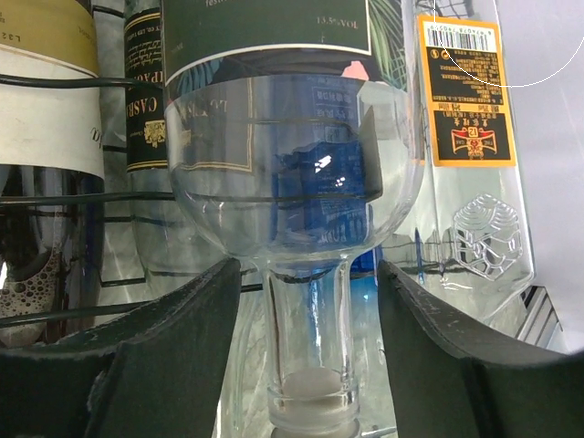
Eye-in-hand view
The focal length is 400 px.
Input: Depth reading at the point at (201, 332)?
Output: 4.0 inches
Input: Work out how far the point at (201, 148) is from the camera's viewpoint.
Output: 4.4 inches
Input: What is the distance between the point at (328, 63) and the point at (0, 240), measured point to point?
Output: 5.6 inches
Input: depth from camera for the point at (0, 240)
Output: 6.3 inches
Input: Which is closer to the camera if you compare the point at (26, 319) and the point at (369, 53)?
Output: The point at (369, 53)
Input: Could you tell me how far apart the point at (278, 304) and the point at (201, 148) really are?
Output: 2.1 inches
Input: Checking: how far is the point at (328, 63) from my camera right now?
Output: 4.1 inches
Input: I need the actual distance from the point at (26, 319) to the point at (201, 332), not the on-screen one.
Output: 4.0 inches
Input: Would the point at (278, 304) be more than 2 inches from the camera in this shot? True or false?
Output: True
